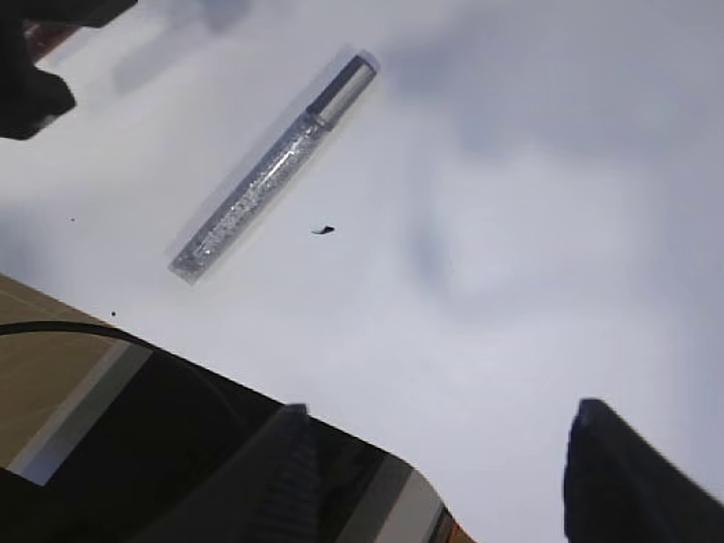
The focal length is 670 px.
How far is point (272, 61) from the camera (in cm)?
29.9
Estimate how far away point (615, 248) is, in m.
0.297
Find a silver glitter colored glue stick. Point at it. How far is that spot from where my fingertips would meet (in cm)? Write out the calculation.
Where the fingertips would meet: at (437, 421), depth ≈ 12.1 cm
Silver glitter colored glue stick: at (298, 142), depth ≈ 29.3 cm
Ahead = object depth - fingertip depth = 29.3 - 12.1 = 17.2 cm
Right of the fingertips ≈ -6.2 cm
Down from the fingertips ≈ -8.5 cm
Distance = √(ahead² + right² + down²) = √(17.2² + (-6.2)² + (-8.5)²) = 20.2 cm
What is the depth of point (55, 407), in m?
1.249
